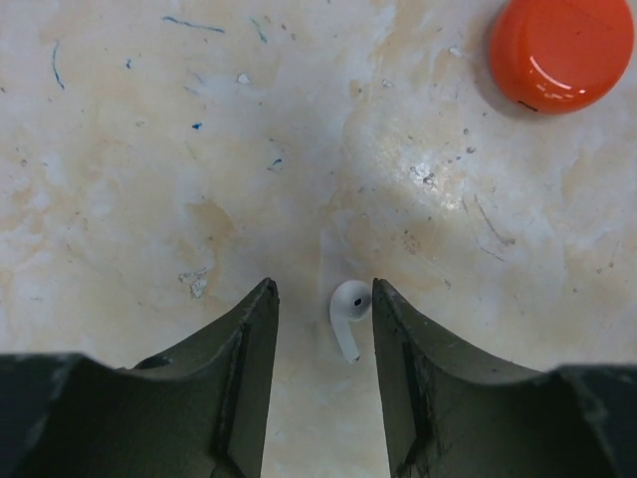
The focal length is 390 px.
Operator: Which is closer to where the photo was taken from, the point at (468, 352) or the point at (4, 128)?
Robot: the point at (468, 352)
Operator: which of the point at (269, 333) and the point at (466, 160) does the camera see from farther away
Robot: the point at (466, 160)
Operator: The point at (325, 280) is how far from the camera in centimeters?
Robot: around 15.6 centimeters
